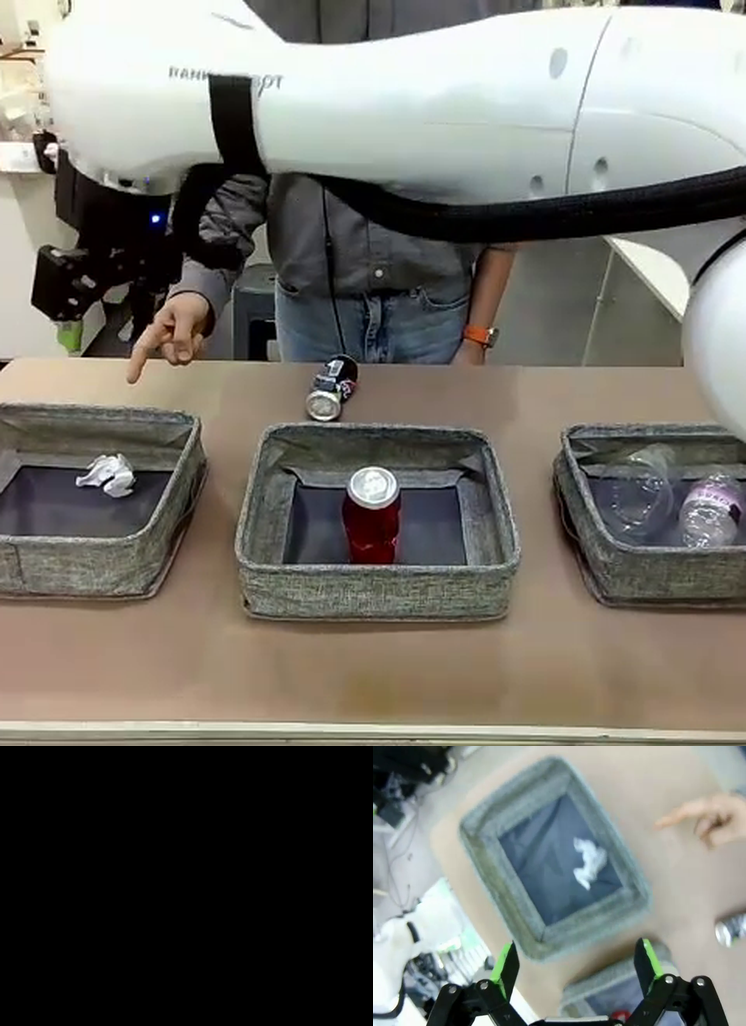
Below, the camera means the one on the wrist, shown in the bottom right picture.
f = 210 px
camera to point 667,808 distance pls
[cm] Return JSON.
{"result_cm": 33.4}

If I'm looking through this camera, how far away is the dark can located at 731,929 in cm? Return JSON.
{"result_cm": 29.0}

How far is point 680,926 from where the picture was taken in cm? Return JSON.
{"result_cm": 35.3}

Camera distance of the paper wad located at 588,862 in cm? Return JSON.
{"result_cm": 33.8}

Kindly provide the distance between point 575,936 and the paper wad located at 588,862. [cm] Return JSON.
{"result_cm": 12.9}

